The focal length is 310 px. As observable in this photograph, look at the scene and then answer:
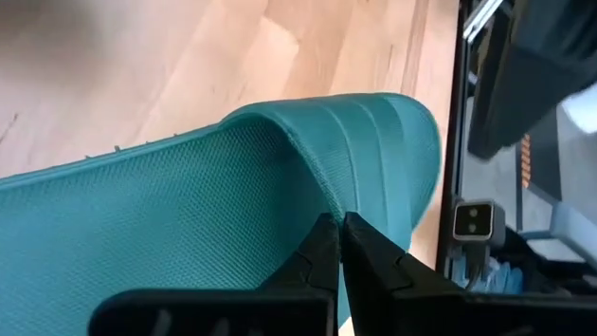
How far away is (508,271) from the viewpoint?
74.3cm

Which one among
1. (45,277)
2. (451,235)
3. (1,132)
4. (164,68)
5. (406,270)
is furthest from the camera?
(451,235)

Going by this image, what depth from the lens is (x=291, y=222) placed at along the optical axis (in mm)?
140

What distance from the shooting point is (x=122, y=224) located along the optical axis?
0.435 ft

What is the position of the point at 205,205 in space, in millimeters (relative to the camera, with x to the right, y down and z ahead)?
(-41, 17, 136)

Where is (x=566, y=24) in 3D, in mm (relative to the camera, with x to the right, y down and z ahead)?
(100, -53, 113)

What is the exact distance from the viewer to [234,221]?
0.137 metres

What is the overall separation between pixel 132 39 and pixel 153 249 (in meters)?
0.186

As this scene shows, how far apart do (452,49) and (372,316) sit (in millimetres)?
524

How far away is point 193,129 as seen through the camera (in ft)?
0.805

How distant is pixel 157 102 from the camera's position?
23.8 cm

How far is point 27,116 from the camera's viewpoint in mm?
196

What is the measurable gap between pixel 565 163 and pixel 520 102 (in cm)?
285.4

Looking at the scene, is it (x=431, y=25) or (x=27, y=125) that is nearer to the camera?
(x=27, y=125)

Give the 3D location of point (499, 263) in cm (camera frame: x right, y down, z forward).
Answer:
(50.8, 24.0, 75.9)

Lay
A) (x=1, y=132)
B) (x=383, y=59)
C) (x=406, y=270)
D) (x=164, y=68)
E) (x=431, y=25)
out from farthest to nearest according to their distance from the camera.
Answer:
(x=431, y=25), (x=383, y=59), (x=164, y=68), (x=1, y=132), (x=406, y=270)

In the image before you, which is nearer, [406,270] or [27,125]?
[406,270]

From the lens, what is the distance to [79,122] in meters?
0.209

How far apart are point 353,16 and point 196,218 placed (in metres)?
0.341

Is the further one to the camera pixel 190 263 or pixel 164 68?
pixel 164 68

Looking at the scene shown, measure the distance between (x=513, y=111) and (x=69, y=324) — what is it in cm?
20.2

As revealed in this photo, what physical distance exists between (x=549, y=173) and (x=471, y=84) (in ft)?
7.238

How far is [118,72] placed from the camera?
0.753ft
